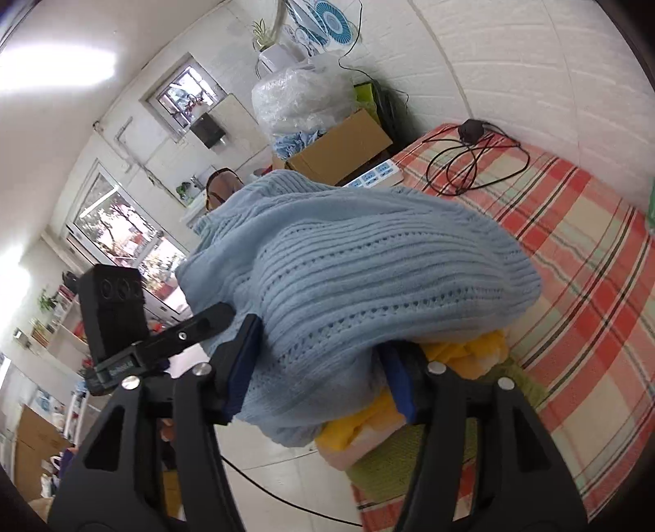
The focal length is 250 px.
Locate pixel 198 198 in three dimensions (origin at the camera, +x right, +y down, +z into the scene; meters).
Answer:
(-1.016, -0.507, 1.908)

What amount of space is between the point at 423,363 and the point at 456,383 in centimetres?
1.6

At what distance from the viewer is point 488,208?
33.9cm

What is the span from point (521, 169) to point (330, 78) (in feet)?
2.163

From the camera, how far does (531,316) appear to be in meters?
0.207

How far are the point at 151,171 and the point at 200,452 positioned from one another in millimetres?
2344

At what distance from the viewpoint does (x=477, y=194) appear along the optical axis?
37.2 cm

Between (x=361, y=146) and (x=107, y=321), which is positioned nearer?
(x=107, y=321)

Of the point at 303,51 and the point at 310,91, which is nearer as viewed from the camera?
the point at 310,91

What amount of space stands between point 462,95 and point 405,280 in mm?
635

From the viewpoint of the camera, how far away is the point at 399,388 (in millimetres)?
78

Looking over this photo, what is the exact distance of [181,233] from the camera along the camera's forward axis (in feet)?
6.911

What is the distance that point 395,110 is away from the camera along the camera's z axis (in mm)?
838

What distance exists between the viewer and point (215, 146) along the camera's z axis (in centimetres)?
174.6

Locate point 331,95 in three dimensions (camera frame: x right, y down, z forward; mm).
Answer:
(42, -549, 717)

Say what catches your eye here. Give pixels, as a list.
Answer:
- sweater (369, 278)

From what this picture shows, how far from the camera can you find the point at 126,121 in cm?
140.7

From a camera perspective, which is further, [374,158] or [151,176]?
[151,176]
